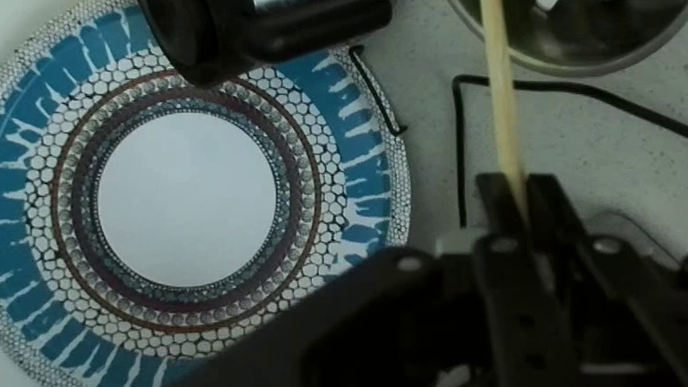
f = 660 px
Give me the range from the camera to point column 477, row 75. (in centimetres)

52 cm

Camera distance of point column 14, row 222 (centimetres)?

64 cm

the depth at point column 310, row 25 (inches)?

18 in

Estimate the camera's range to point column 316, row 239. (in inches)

25 in

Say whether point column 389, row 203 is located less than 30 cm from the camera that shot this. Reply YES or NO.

NO

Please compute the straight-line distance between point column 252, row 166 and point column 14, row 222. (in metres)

0.22 m

